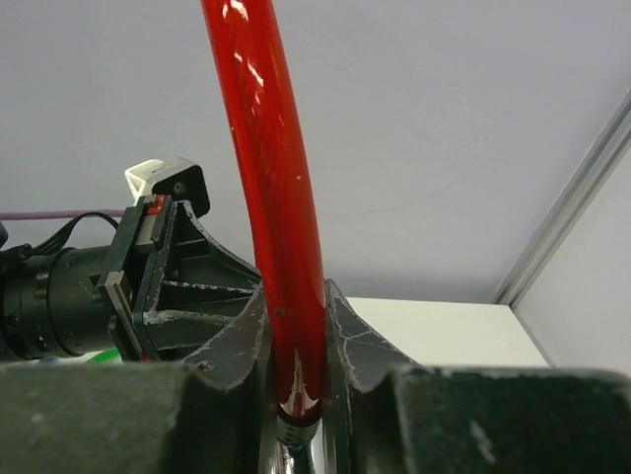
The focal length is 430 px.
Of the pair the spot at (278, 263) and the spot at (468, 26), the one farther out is the spot at (468, 26).
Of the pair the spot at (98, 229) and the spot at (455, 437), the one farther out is the spot at (98, 229).
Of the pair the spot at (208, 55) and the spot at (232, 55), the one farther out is the spot at (208, 55).
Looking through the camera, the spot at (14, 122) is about 48.3 cm away.
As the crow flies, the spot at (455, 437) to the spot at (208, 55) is 50.6 cm.
